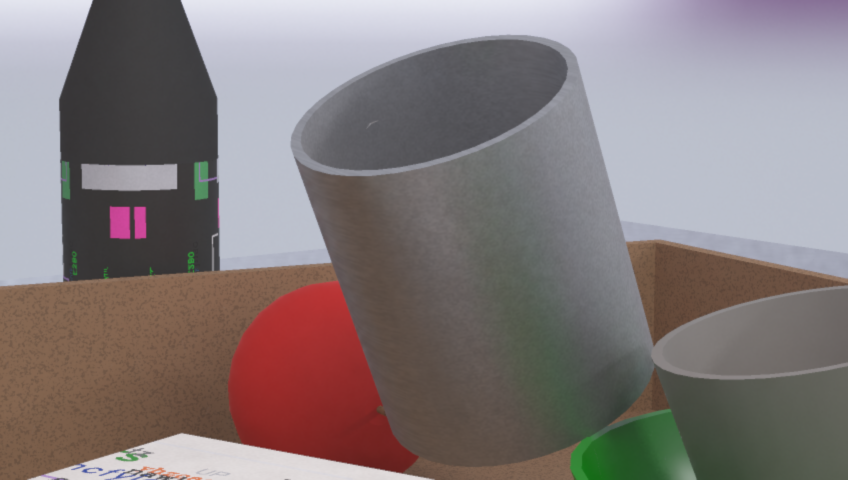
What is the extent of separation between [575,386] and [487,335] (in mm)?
31

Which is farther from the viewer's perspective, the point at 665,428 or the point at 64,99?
the point at 64,99

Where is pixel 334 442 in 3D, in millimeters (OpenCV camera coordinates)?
(-30, 67, 581)

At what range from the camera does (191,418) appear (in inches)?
25.61

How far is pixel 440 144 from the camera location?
1.732 feet

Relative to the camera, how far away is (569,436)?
19.11 inches

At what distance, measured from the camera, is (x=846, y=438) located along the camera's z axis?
1.412ft

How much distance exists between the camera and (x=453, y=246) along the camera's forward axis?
1.494 ft

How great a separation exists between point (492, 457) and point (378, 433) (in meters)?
0.103

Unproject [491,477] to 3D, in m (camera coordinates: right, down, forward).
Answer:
(0.025, 0.087, 0.640)

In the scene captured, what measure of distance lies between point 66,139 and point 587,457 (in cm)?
27.3

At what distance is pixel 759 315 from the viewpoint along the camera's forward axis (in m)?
0.501

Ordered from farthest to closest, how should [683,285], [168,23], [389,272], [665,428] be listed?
[683,285] > [168,23] > [665,428] > [389,272]

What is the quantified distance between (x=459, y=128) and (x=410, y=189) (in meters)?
0.082

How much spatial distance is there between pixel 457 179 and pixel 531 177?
0.067ft

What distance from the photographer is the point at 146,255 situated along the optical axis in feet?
2.132

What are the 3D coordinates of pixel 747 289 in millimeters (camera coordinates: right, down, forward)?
(126, 19, 684)

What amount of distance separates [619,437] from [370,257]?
9.2 centimetres

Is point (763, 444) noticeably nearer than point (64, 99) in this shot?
Yes

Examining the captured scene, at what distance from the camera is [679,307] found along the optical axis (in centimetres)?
72.5

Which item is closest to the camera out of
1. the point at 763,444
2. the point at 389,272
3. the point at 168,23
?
the point at 763,444

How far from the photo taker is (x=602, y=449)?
1.598 feet
